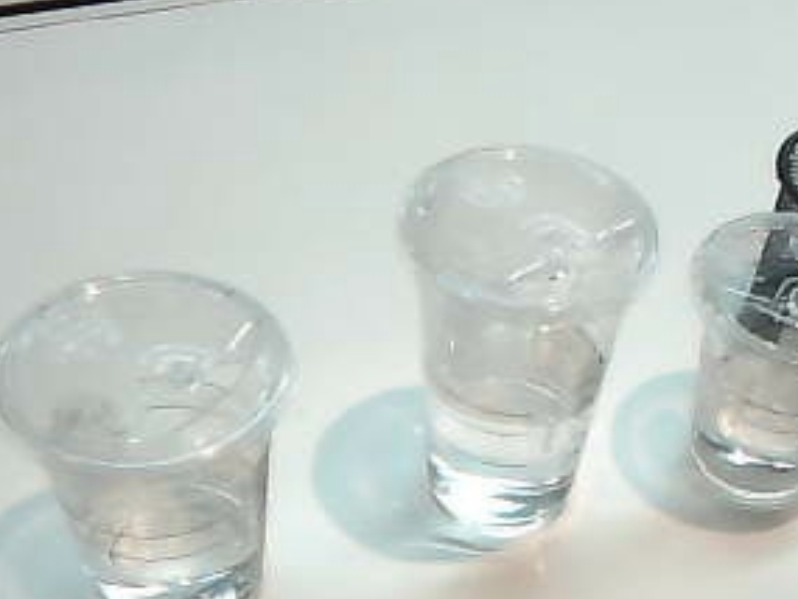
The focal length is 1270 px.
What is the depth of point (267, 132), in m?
0.732
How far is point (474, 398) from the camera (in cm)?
48.8
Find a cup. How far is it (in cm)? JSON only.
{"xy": [144, 382], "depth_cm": 42.6}
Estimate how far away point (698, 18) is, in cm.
87.8
